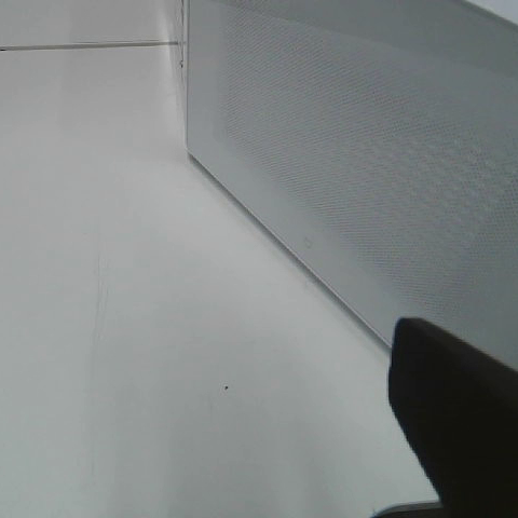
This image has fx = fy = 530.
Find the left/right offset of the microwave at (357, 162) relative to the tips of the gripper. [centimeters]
12 cm to the right
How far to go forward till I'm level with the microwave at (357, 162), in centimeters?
about 24 cm
